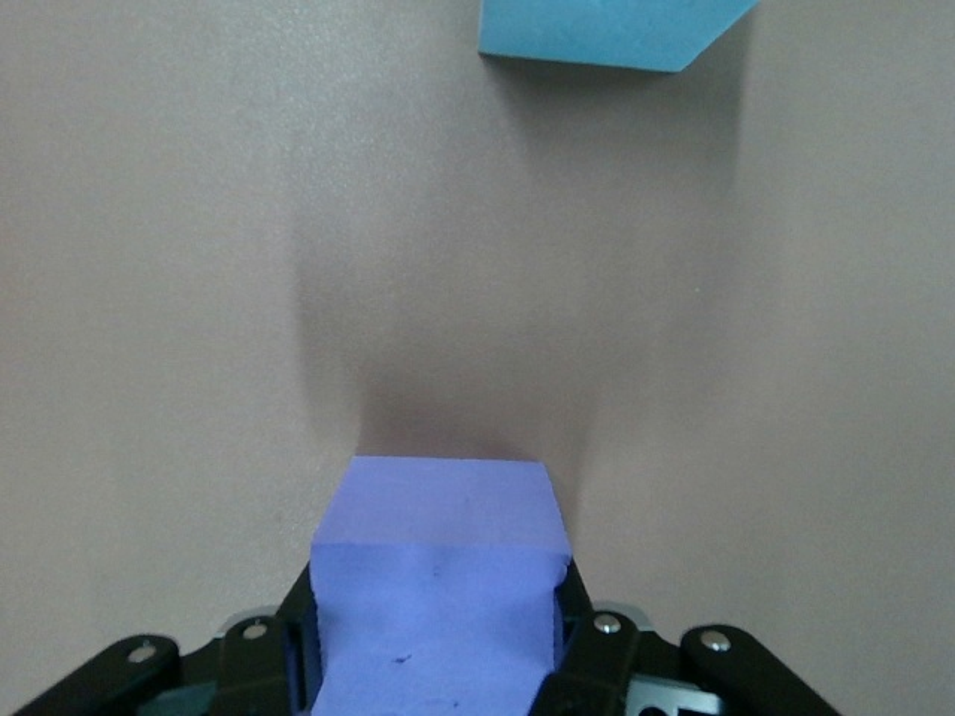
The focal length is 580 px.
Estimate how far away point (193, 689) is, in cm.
10.3
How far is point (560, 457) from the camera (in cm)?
18.4
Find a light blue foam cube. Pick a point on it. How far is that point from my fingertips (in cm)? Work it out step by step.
Where the fingertips would meet: pixel (443, 570), depth ≈ 16.4 cm
Light blue foam cube: pixel (658, 36), depth ≈ 14.4 cm
Forward = object depth - fingertip depth = 14.4 - 16.4 = -2.0 cm
Right of the fingertips ≈ 5.5 cm
Down from the fingertips ≈ -14.1 cm
Straight-line distance = √(forward² + right² + down²) = √((-2.0)² + 5.5² + (-14.1)²) = 15.3 cm
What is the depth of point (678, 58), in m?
0.156
